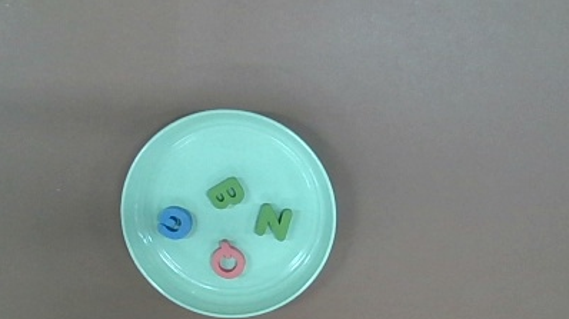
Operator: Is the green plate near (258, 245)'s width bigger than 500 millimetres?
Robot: no
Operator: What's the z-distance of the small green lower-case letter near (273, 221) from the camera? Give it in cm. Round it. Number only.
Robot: 53
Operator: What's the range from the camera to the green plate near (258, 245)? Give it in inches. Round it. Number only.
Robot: 21
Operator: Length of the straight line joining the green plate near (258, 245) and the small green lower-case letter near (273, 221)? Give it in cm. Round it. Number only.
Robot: 3
